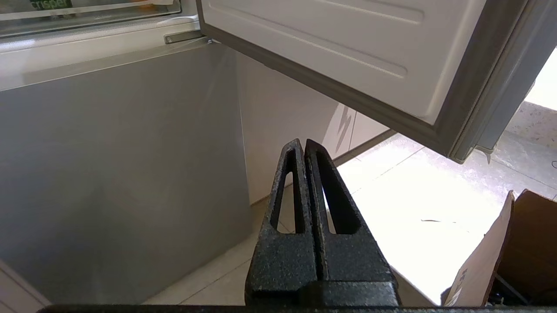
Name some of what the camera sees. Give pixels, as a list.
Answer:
- open door (348, 48)

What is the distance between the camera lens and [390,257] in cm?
97.3

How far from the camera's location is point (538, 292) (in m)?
0.731

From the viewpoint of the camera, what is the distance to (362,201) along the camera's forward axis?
3.939 ft
